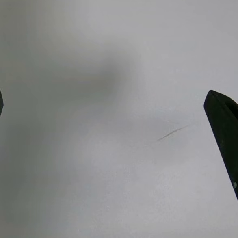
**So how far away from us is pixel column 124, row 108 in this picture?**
24.3 cm

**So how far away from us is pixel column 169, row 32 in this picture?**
24.2 cm

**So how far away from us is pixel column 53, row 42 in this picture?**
23.1 cm

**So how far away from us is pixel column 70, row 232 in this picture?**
24.7 cm

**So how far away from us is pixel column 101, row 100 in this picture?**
24.0 cm

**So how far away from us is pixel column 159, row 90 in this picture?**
24.5 cm

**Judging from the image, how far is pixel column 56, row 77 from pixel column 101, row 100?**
4.6 cm

